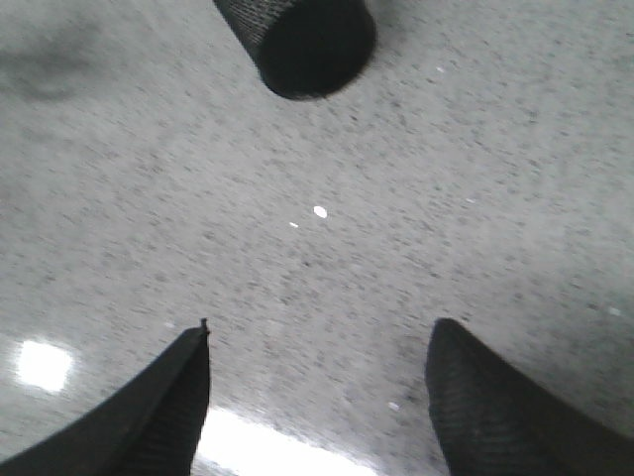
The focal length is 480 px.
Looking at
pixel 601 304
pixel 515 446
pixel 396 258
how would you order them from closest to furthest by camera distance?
pixel 515 446 → pixel 601 304 → pixel 396 258

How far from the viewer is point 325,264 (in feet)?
0.886

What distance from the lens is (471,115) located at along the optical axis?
27.6 cm

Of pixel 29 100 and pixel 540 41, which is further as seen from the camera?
pixel 29 100

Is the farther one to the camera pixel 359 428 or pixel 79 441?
pixel 359 428

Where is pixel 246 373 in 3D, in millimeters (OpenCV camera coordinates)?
(-40, 78, 262)

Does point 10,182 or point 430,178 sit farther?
point 10,182

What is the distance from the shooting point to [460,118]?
277mm

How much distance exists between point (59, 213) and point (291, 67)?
0.635ft

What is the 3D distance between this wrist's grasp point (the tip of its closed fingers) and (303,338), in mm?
145

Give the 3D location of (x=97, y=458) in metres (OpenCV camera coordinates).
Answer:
(-0.030, 0.031, 0.065)

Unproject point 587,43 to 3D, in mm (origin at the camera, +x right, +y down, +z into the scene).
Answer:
(147, -102, 270)

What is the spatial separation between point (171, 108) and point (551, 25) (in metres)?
0.250

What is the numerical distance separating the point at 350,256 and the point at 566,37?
17.3 cm

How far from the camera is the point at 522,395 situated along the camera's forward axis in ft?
0.262

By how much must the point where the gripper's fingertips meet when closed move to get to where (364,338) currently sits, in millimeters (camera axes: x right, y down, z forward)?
(22, 25, 132)

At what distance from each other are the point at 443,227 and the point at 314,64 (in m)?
0.129

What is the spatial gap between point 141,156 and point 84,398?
0.524ft

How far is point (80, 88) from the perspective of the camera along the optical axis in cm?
38.5

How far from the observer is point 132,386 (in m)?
0.087

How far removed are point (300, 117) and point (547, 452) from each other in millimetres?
270

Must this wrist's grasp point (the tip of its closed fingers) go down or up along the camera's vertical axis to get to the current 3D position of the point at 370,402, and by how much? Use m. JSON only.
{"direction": "down", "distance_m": 0.053}

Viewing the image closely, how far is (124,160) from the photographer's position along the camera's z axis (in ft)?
1.132

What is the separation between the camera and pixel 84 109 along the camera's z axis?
1.233 feet

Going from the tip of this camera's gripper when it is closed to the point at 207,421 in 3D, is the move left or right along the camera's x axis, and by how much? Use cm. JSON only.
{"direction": "left", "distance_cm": 2.5}

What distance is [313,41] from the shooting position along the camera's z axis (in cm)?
29.3

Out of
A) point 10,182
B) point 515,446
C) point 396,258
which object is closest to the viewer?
point 515,446
